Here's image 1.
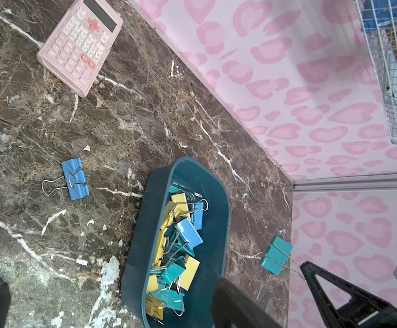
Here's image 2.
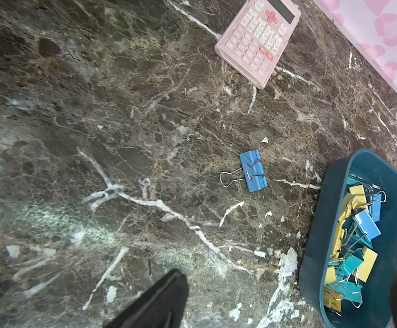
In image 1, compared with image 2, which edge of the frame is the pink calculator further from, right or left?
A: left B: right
B: right
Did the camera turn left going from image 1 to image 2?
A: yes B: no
A: yes
